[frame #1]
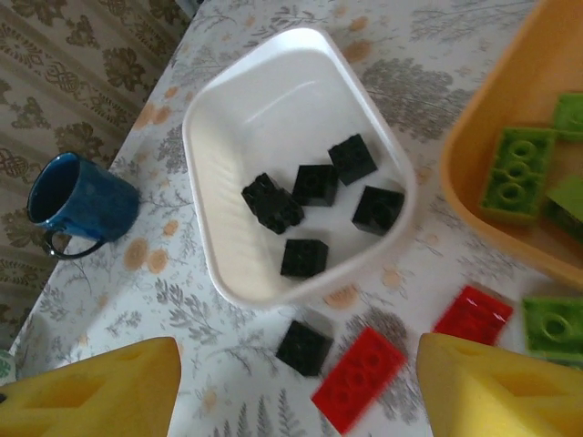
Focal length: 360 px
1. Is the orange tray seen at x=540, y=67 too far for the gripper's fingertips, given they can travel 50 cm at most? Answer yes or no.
No
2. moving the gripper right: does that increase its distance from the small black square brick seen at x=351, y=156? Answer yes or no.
No
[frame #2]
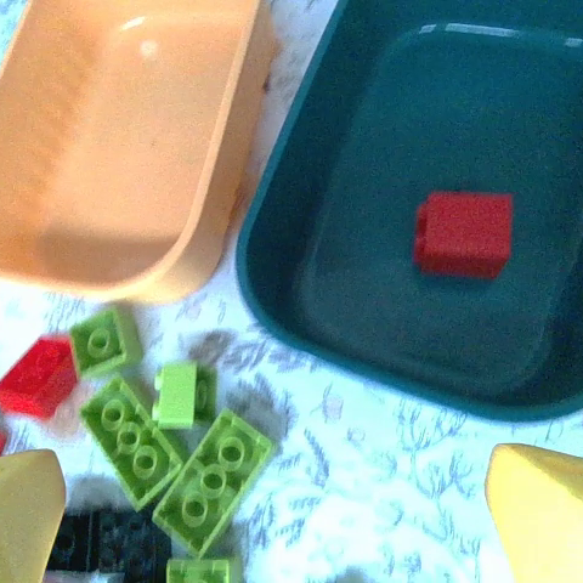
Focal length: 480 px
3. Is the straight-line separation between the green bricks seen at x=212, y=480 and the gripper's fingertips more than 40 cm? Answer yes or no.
No
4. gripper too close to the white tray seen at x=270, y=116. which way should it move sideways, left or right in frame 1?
right
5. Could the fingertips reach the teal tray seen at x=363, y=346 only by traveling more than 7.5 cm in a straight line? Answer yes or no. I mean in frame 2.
Yes
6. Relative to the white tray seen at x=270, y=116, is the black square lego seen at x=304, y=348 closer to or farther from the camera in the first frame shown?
closer
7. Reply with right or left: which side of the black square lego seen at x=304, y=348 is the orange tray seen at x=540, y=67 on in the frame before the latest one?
right
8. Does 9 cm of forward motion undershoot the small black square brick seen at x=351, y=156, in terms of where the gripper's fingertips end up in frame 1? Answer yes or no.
Yes
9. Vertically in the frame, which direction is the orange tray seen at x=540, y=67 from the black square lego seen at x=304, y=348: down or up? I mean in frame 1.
up
